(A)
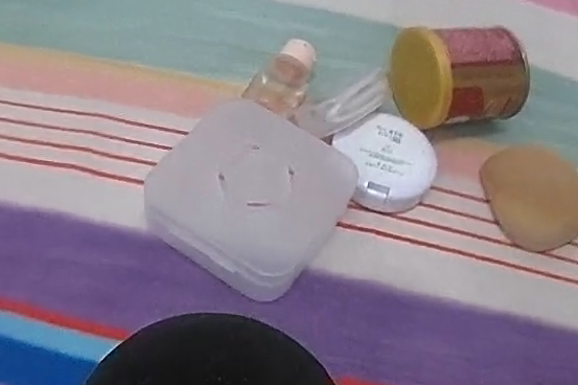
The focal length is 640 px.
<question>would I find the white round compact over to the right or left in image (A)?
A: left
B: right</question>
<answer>B</answer>
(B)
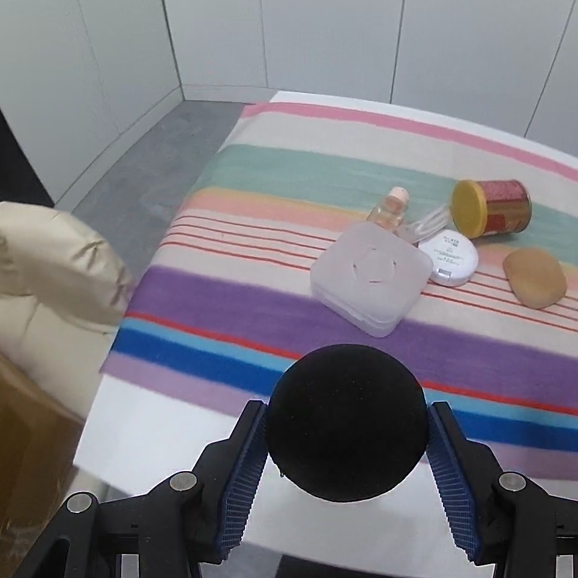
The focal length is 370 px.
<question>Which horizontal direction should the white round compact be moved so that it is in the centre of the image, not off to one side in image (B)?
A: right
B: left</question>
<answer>B</answer>
